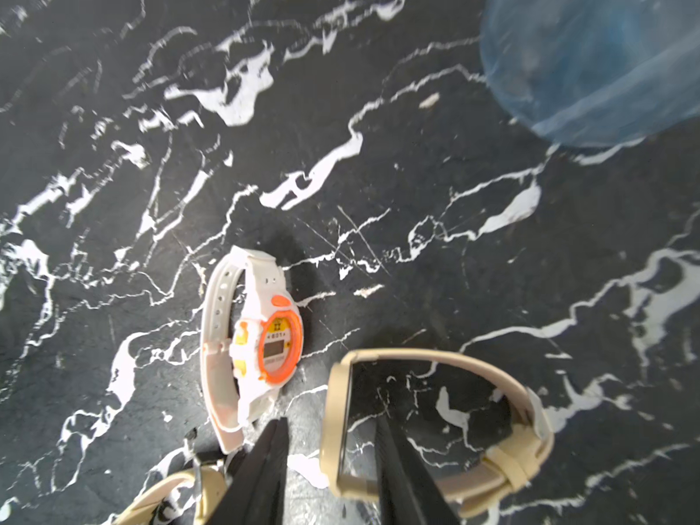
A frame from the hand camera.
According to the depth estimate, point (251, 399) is 0.102 m from the camera.
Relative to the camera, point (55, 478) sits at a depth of 0.137 m.
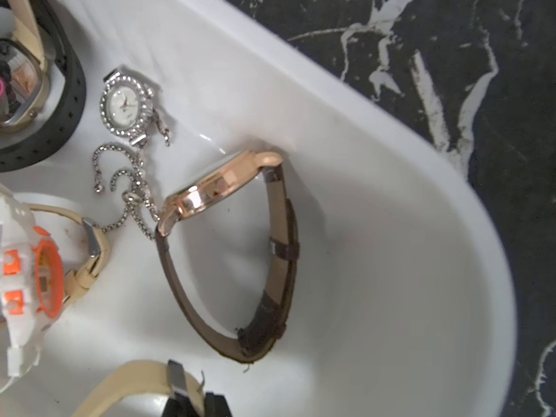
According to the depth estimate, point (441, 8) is 0.163 m from the camera.
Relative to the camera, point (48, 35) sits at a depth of 0.119 m.
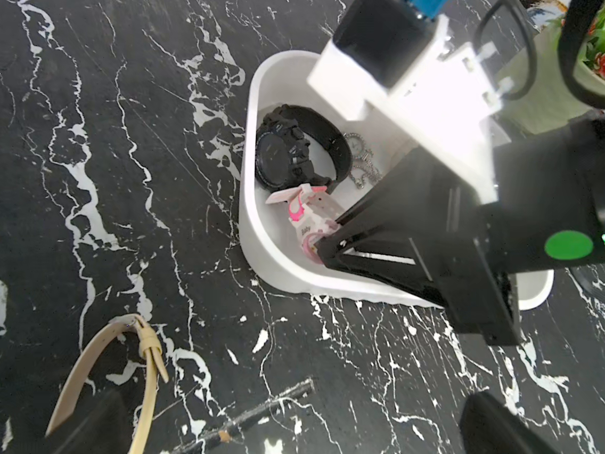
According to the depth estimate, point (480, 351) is 0.301 m from the camera.
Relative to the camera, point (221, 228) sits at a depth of 0.251 m.
